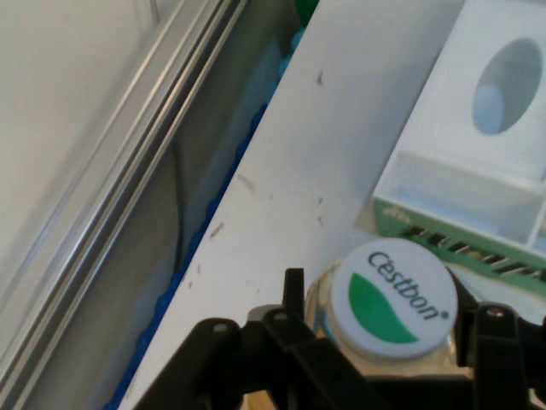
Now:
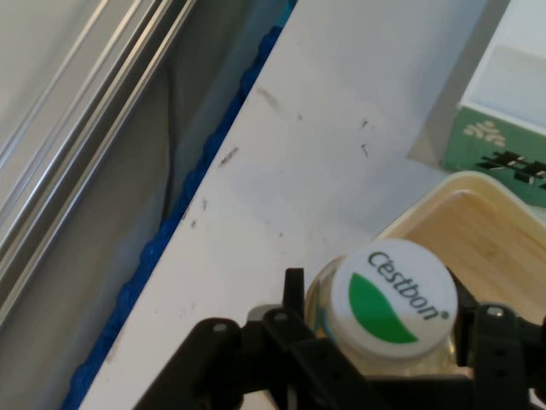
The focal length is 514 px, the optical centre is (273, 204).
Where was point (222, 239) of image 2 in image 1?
[213, 297]
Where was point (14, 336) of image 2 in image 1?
[51, 381]
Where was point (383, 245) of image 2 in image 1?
moved
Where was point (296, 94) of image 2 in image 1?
[268, 178]
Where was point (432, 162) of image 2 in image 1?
[372, 230]
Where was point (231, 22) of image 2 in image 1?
[225, 107]
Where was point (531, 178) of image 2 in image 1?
[439, 243]
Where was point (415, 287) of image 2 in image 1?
moved
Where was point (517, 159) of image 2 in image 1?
[424, 230]
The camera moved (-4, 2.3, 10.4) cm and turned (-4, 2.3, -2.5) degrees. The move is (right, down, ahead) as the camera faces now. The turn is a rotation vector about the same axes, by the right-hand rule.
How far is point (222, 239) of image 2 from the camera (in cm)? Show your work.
In image 1: (213, 297)
Lens distortion: small
Corrected for the turn = (213, 297) rotated by (4, -2.3, 2.5) degrees = (189, 258)
Parallax in x = 189 − 222 = -33 px
Pixels from centre = 189 − 273 = -84 px
Depth = (focal length × move right − pixels from centre × move ahead) ÷ parallax = (514 × (-4) − (-84) × 10.4) ÷ (-33) = (-2056 − (-873.6)) ÷ (-33) = -1182.4 ÷ (-33) = 35.8 cm
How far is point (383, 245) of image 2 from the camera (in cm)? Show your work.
In image 1: it moved, so can't triangulate
Estimated depth ≈ 15.9 cm
